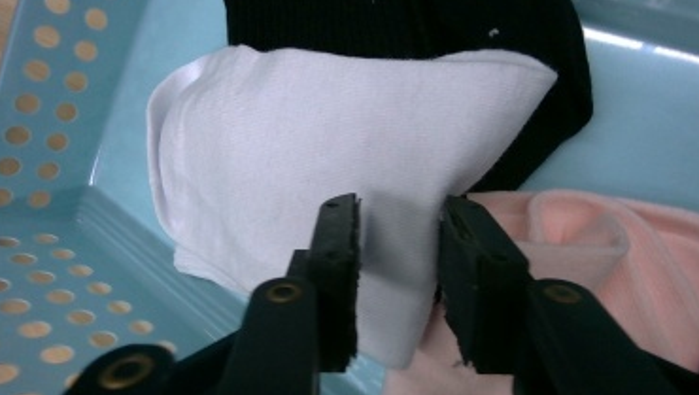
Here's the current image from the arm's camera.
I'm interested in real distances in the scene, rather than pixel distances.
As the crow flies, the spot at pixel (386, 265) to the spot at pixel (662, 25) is 10.1 centimeters.
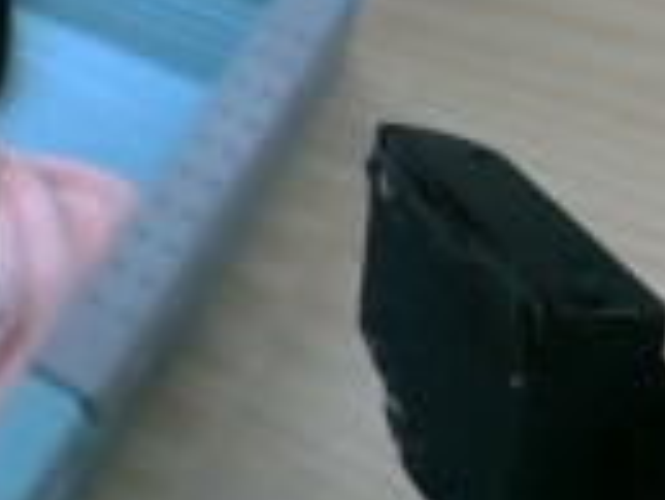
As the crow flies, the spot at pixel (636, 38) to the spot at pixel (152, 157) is 12.1 centimeters.
